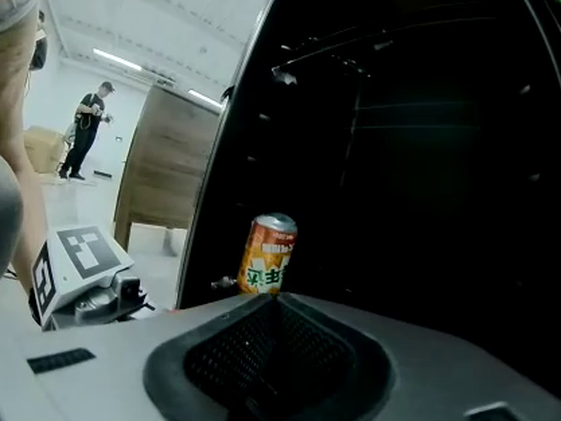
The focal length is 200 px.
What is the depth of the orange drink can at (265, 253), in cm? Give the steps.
Actual size: about 5.6 cm
Edge pixels: (246, 248), (288, 260)
Size in the image = sqrt((288 - 246)^2 + (260 - 248)^2) = 44 px
Depth = focal length * actual size / size in the image = 200 * 5.6 / 44 = 25.5 cm
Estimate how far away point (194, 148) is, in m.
0.86
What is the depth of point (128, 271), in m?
0.17
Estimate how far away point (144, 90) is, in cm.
408.6
